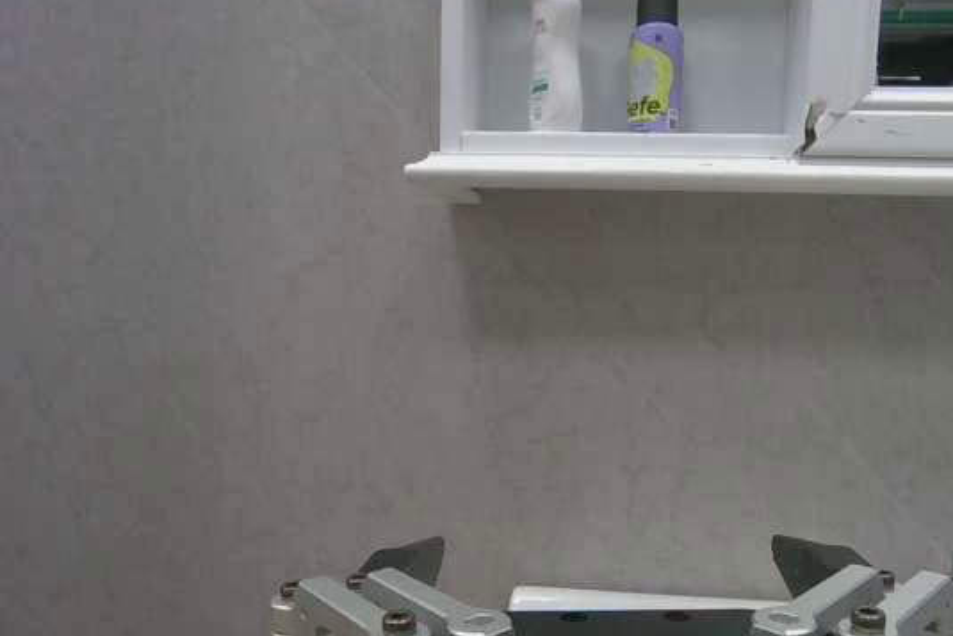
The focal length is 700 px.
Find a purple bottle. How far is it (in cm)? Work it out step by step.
Location: (659, 40)
Endpoints: (629, 59), (683, 61)
Apparent size = √((683 − 629)² + (61 − 59)²) = 54 px
Physical size ≈ 4.2 cm
Depth = focal length × physical size ÷ apparent size = 700 × 4.2 ÷ 54 = 54.4 cm
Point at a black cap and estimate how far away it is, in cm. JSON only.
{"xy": [659, 4], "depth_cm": 54.2}
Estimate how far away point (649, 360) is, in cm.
63.4
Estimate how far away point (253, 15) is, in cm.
63.2
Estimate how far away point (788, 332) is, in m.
0.618
